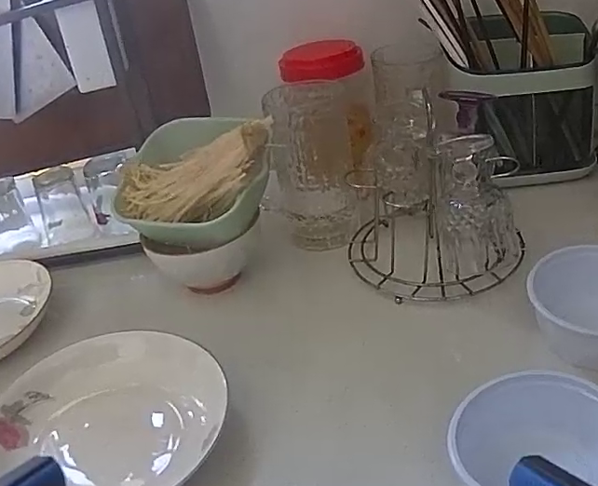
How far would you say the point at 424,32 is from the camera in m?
0.768

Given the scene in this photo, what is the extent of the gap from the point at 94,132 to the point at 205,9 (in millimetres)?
190

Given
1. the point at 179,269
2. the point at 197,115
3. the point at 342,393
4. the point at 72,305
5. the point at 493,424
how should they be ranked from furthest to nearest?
1. the point at 197,115
2. the point at 72,305
3. the point at 179,269
4. the point at 342,393
5. the point at 493,424

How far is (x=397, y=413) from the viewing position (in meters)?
0.493

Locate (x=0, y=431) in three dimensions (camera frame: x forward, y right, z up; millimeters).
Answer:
(497, -238, -147)

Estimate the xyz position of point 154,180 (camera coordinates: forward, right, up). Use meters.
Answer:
(0.636, -0.135, 0.060)

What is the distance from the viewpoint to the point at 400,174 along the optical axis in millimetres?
657

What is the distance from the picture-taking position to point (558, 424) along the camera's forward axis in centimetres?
42.8

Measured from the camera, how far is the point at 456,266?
630 millimetres

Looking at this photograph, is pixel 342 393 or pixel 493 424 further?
pixel 342 393

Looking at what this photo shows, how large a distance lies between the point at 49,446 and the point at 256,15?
0.520 meters

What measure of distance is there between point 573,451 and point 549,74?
16.18 inches

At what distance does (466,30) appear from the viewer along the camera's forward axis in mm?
672

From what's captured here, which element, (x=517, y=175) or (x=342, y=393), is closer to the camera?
(x=342, y=393)

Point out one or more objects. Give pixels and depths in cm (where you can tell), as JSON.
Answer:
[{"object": "translucent plastic bowl", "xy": [541, 446]}, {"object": "green holder", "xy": [521, 114], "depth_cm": 70.6}, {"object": "wire stand", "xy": [434, 244]}]

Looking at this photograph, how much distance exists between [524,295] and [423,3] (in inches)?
11.98

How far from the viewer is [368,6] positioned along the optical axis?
756 millimetres

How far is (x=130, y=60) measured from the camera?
67.1 centimetres
